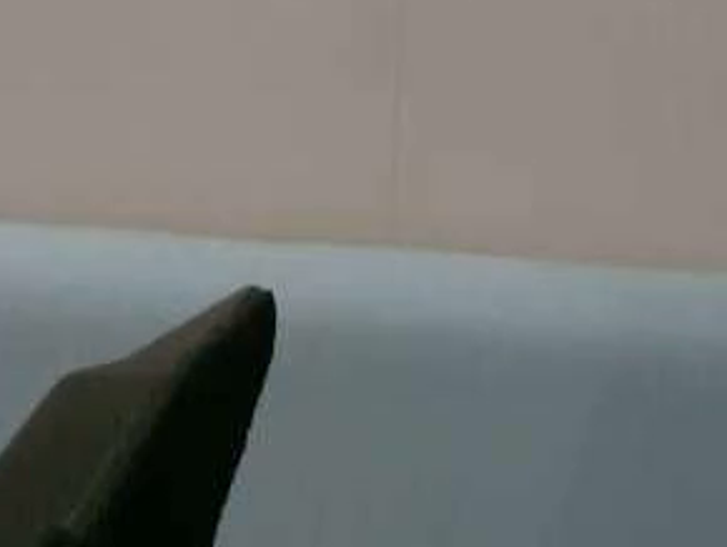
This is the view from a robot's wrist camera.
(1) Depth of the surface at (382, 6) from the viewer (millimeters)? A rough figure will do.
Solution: 719
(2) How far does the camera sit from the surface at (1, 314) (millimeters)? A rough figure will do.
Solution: 682
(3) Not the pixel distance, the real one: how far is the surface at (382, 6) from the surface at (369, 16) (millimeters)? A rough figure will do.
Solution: 13
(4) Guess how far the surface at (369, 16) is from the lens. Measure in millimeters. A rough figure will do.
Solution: 720
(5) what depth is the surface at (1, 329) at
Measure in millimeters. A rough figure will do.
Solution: 683
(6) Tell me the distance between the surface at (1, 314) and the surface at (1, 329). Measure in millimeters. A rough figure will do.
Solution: 9
